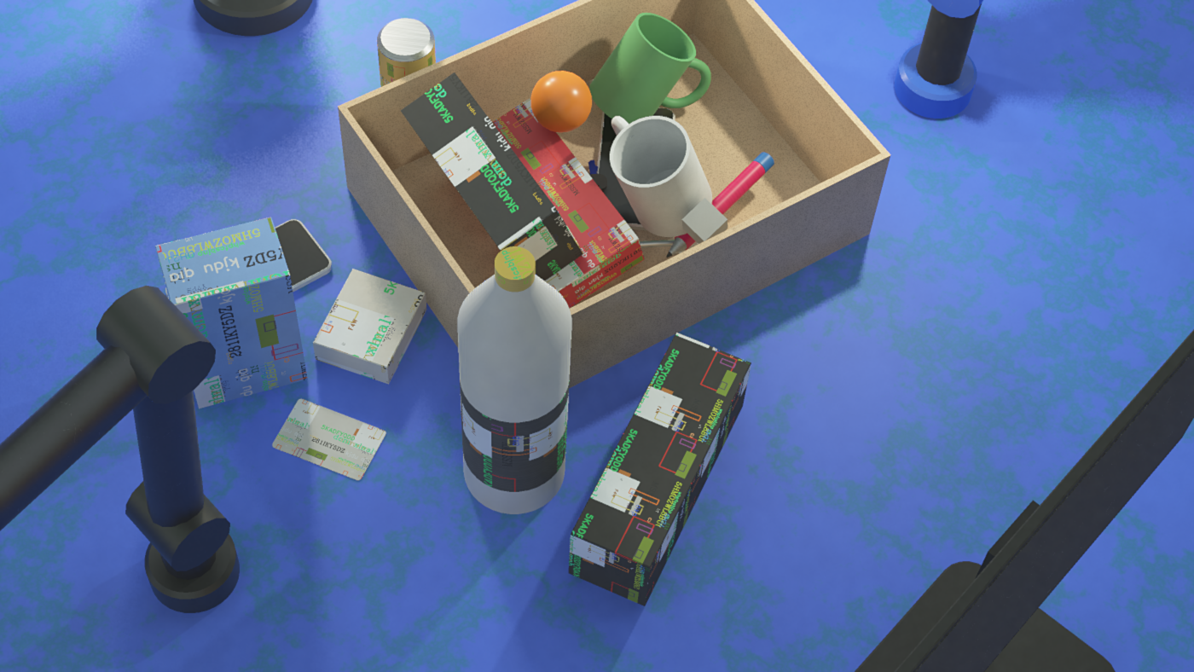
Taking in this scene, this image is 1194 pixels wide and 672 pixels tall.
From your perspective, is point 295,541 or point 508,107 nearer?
point 295,541

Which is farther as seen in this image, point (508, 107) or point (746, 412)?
point (508, 107)

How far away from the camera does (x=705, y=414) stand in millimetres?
1615

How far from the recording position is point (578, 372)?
1697mm

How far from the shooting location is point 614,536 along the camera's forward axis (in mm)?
1549

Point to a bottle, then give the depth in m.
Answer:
[514,386], 1.465 m

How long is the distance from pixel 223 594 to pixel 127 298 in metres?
0.352

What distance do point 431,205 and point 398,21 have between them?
0.574 ft

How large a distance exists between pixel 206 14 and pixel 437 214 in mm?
335

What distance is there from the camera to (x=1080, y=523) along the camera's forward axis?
1.343 m

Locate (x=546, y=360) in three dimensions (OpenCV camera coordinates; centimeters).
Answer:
(-3.8, 1.8, 144.9)

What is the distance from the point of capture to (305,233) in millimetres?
1783

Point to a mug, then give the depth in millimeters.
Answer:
(647, 70), 1793 millimeters

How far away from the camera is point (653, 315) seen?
1.696 meters

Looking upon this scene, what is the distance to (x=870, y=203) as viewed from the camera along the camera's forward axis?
1.768m

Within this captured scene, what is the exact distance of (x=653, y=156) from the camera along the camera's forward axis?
1.762 metres

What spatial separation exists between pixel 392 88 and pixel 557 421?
1.263ft

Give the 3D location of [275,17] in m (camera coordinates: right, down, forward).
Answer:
(-0.320, -0.318, 1.906)

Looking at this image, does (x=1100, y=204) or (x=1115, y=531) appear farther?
(x=1100, y=204)
